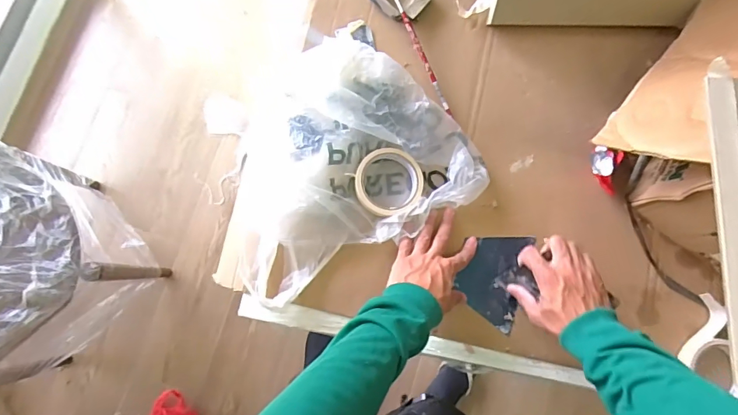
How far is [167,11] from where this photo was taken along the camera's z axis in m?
1.541

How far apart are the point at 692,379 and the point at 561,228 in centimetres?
25.8

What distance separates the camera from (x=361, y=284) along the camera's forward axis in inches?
24.22

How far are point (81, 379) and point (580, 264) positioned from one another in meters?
1.386

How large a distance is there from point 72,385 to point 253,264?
1076 mm

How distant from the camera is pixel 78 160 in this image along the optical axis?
139.8 cm

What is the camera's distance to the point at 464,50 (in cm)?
69.0

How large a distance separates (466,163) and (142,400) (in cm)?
121.7

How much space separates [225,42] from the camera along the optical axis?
152.0 centimetres

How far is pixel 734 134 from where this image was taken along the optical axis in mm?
439

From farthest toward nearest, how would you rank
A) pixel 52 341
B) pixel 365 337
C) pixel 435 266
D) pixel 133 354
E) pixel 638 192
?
pixel 133 354 → pixel 52 341 → pixel 638 192 → pixel 435 266 → pixel 365 337

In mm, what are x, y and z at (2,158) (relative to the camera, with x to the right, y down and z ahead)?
(-788, -106, 947)

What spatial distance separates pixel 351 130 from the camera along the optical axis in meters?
0.618

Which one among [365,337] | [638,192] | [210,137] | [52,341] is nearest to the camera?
[365,337]

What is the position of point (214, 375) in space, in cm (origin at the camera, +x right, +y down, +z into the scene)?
(-45.6, 49.7, 130.3)

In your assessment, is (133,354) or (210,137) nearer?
(133,354)

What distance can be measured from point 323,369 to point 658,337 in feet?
1.698

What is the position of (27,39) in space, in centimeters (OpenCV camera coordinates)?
(-111.7, -55.1, 144.4)

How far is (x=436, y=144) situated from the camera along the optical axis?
2.119 ft

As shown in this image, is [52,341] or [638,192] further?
[52,341]

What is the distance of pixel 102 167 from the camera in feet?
4.620

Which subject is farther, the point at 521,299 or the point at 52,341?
the point at 52,341

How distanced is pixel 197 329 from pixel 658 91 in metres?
1.261
